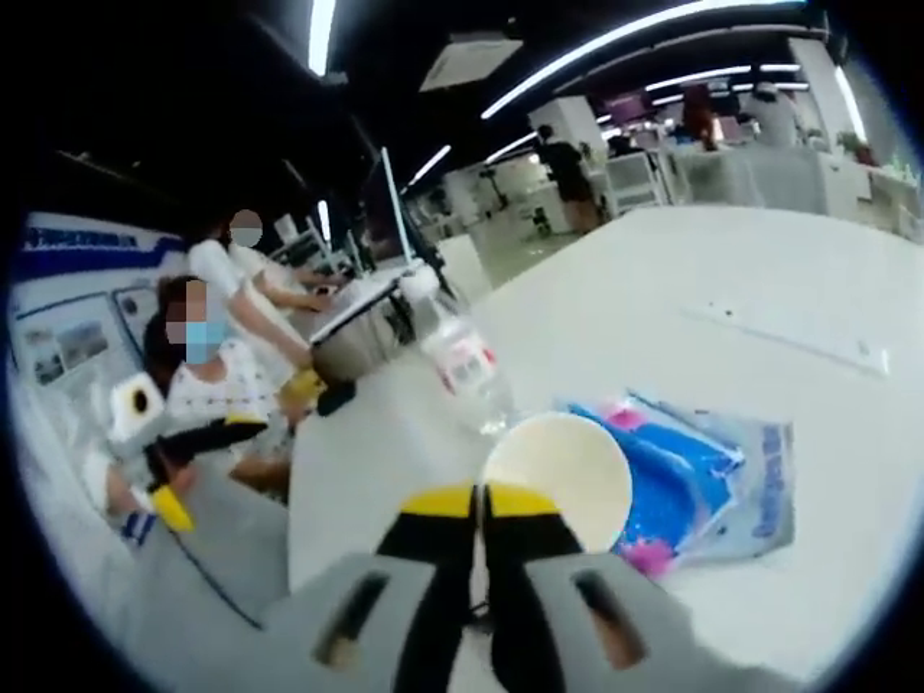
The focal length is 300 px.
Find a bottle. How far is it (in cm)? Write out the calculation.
Location: (459, 354)
Opposite edges: (433, 366), (482, 338)
Apparent size = sqrt((482 - 433)**2 + (366 - 338)**2) = 56 px
True size ~ 5.0 cm
Distance = focal length * true size / apparent size = 300 * 5.0 / 56 = 26.8 cm
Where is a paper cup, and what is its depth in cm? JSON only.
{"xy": [563, 455], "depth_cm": 11.7}
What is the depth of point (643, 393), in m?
0.260
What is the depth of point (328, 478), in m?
0.356
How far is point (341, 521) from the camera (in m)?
0.278
